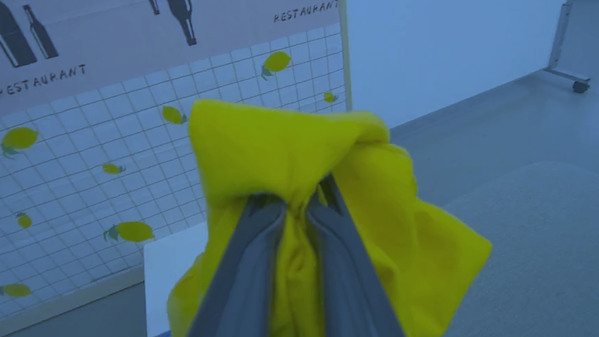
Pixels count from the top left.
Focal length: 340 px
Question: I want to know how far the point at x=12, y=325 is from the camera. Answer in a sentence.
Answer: Seen from the camera, the point at x=12, y=325 lies at a depth of 924 millimeters.

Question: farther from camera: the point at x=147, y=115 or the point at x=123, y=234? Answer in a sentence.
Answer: Given the point at x=147, y=115 and the point at x=123, y=234, the farther one from the lens is the point at x=123, y=234.

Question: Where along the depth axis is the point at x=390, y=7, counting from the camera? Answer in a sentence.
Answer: In camera coordinates, the point at x=390, y=7 has a depth of 1082 millimeters.

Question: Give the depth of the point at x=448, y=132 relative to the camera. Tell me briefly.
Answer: The camera depth at the point at x=448, y=132 is 1489 millimeters.

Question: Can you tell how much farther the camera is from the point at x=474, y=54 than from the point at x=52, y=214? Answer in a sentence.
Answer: The distance from the camera to the point at x=474, y=54 exceeds that to the point at x=52, y=214 by 579 millimeters.

